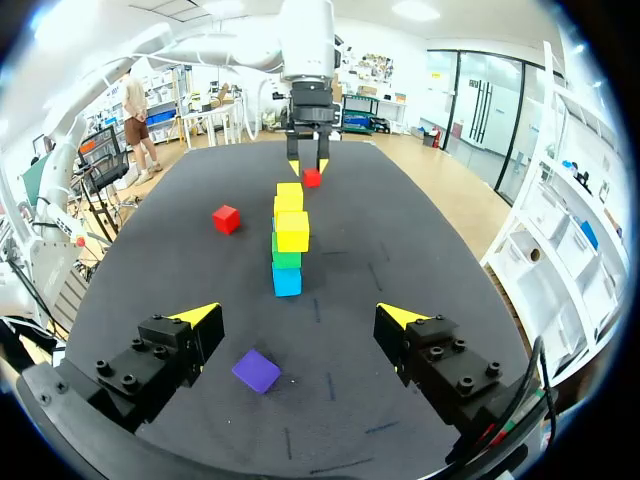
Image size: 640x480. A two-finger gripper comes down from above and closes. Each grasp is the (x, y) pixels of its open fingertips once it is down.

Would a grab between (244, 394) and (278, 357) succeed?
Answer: Yes

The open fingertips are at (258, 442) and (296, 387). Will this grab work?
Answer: No

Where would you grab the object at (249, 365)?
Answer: [[238, 357], [284, 393]]

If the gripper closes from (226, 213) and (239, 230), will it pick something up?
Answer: Yes

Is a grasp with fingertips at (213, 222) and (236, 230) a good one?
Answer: Yes

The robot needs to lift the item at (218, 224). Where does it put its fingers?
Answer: [[215, 238], [242, 212]]

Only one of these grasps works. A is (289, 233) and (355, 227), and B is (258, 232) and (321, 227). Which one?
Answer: B

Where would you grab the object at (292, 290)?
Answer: [[266, 229], [315, 229]]

